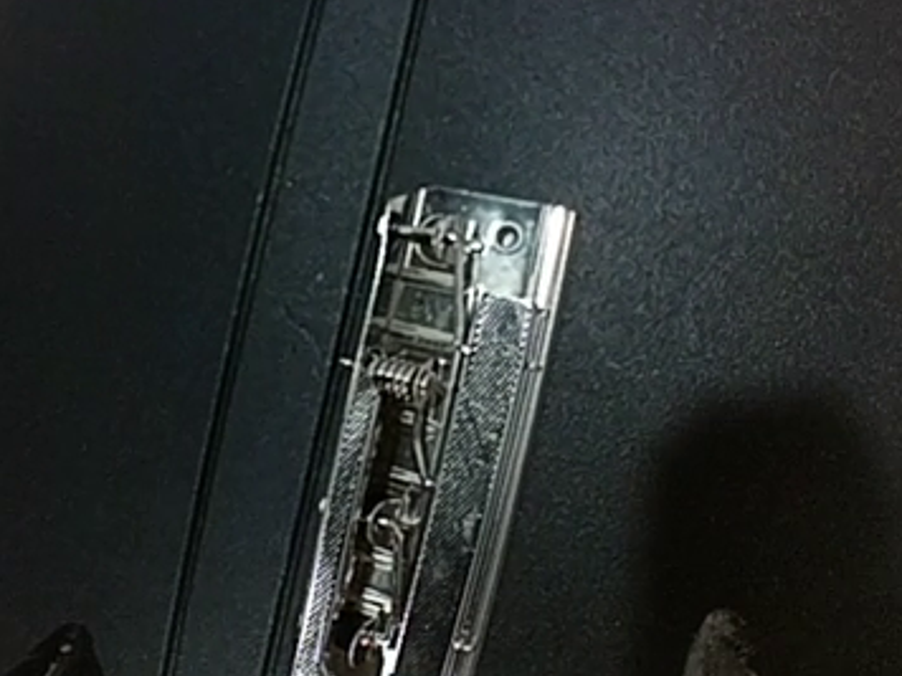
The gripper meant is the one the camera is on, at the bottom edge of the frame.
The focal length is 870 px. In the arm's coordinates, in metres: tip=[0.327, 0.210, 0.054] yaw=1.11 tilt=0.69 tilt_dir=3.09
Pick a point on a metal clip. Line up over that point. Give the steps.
Metal clip: at (419, 472)
Spot straight below the gripper: (474, 592)
Offset right in the picture ≈ -0.009 m
Offset up in the picture ≈ 0.020 m
Picture right, in the arm's axes = (cos(yaw), sin(yaw)) = (cos(1.11), sin(1.11)) = (0.445, 0.896)
Picture up, in the arm's axes = (-sin(yaw), cos(yaw)) = (-0.896, 0.445)
Move = offset right · picture right + offset up · picture up = -0.009 · (0.445, 0.896) + 0.020 · (-0.896, 0.445) = (-0.022, 0.001) m
Goal = tip + move = (0.327, 0.210) + (-0.022, 0.001) = (0.305, 0.211) m
Distance to move = √((-0.022)² + 0.001²) = 0.022 m
Lined up to begin with (within 0.02 m)? 0.022 ≥ 0.02, so no
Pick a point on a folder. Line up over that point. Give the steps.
Folder: at (837, 3)
Spot straight below the gripper: (474, 592)
Offset right in the picture ≈ 0.068 m
Offset up in the picture ≈ 0.094 m
Picture right, in the arm's axes = (cos(yaw), sin(yaw)) = (cos(1.11), sin(1.11)) = (0.445, 0.896)
Picture up, in the arm's axes = (-sin(yaw), cos(yaw)) = (-0.896, 0.445)
Move = offset right · picture right + offset up · picture up = 0.068 · (0.445, 0.896) + 0.094 · (-0.896, 0.445) = (-0.054, 0.103) m
Goal = tip + move = (0.327, 0.210) + (-0.054, 0.103) = (0.273, 0.313) m
Distance to move = √((-0.054)² + 0.103²) = 0.116 m
Lined up to begin with (within 0.02 m)? 0.116 ≥ 0.02, so no
